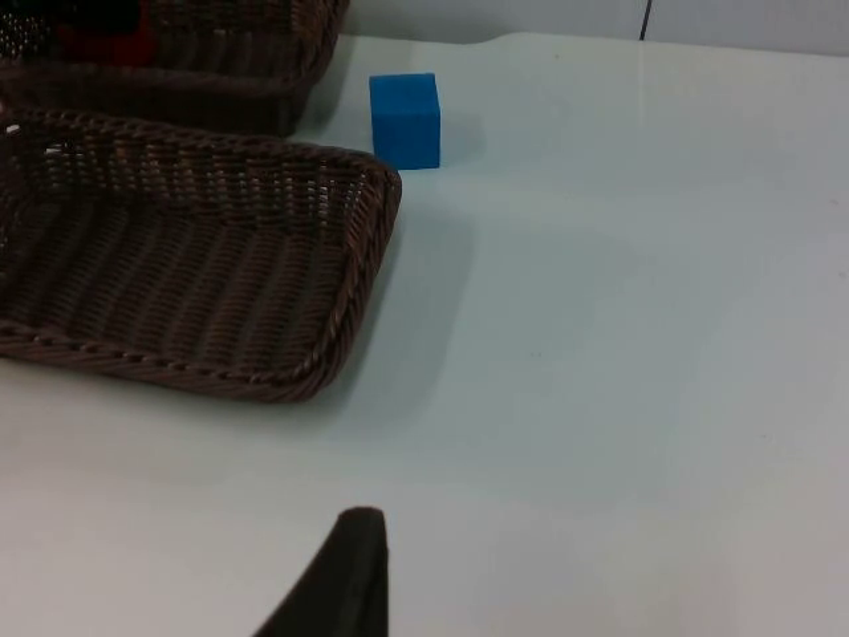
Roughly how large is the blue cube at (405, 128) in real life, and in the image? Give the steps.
Real size ≈ 6.6 cm
Edge pixels: (403, 75), (408, 169)
Size in the image = sqrt((408 - 403)^2 + (169 - 75)^2) = 94 px
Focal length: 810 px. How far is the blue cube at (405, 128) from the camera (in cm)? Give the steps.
Distance from the camera = focal length * real size / size in the image = 810 * 6.6 / 94 = 56.9 cm
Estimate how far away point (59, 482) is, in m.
0.435
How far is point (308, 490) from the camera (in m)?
0.431
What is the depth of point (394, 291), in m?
0.525
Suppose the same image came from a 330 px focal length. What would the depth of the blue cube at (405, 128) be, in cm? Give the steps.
Distance from the camera = focal length * real size / size in the image = 330 * 6.6 / 94 = 23.2 cm
